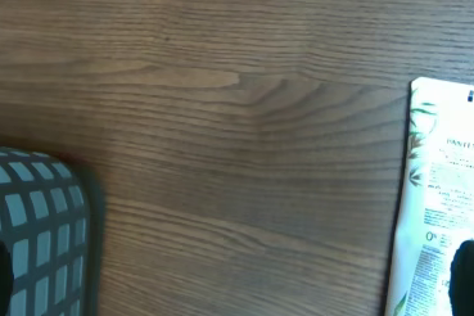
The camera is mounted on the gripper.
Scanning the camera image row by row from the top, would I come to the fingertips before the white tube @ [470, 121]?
No.
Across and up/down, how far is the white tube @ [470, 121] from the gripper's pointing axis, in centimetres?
Go 16.5cm right and 5.3cm down.
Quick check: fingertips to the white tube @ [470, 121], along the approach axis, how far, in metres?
0.179m.
